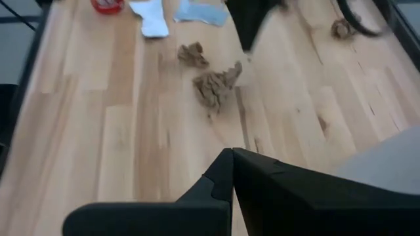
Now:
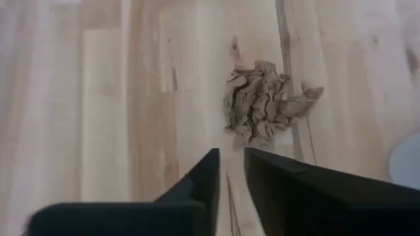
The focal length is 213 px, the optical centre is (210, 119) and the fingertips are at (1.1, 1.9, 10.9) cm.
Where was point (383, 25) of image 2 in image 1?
[302, 101]
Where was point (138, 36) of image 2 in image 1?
[144, 110]
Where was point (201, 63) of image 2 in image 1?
[186, 128]
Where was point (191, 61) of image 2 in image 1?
[180, 127]
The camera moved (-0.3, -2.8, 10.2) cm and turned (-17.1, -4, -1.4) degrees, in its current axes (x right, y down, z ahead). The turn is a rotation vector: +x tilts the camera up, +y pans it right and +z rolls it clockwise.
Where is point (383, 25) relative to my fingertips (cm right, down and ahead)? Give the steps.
In image 1: (302, 101)
Lens distortion: small
Without the rotation = (302, 101) rotated by (17.1, 4, 1.4) degrees = (329, 34)
Disparity in x = 329 - 383 = -54 px
Pixels from centre = 329 - 210 = 119 px
Depth = (focal length * move right - pixels from centre * move ahead) / disparity = (213 * (-0.3) - 119 * 10.2) / (-54) = (-63.9 - 1213.8) / (-54) = -1277.7 / (-54) = 23.7 cm
Right of the camera ≈ 19.5 cm
Down from the camera ≈ -10.6 cm
From the fingertips = (right, down, depth) - fingertips = (19.5, -10.6, 23.7) - (1.1, 1.9, 10.9) = (18.4, -12.5, 12.8) cm
Is that point where the fingertips would close? no
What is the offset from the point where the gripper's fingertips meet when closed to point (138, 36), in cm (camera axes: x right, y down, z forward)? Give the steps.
In image 1: (144, 110)
Lens distortion: small
Without the rotation = (144, 110) rotated by (17.1, 4, 1.4) degrees = (158, 43)
Disparity in x = 158 - 138 = 20 px
Pixels from centre = 158 - 210 = -52 px
Depth = (focal length * move right - pixels from centre * move ahead) / disparity = (213 * (-0.3) - (-52) * 10.2) / 20 = (-63.9 - (-530.4)) / 20 = 466.5 / 20 = 23.3 cm
Right of the camera = (x - centre x) * depth / focal length = (138 - 210) * 23.3 / 213 = -7.9 cm
Down from the camera = (y - centre y) * depth / focal length = (36 - 119) * 23.3 / 213 = -9.1 cm
From the fingertips = (right, down, depth) - fingertips = (-7.9, -9.1, 23.3) - (1.1, 1.9, 10.9) = (-9.0, -11.0, 12.4) cm
Is that point where the fingertips would close? no
